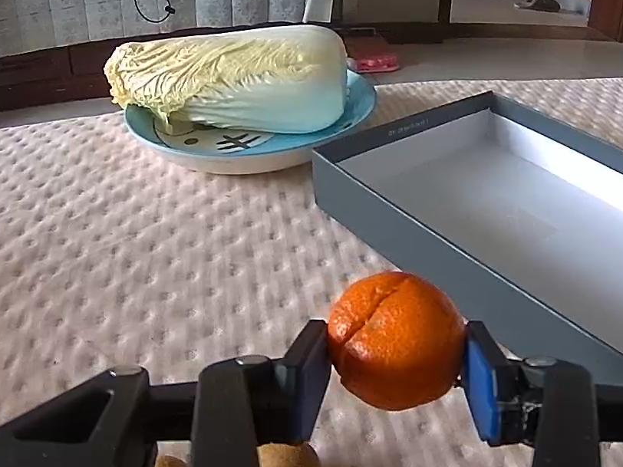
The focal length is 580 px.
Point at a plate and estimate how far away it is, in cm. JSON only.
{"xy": [264, 154], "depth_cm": 36.4}
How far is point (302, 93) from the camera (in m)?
0.409
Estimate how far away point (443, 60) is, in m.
2.114
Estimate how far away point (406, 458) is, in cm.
21.9
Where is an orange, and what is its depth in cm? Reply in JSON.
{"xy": [396, 334], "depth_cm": 13.9}
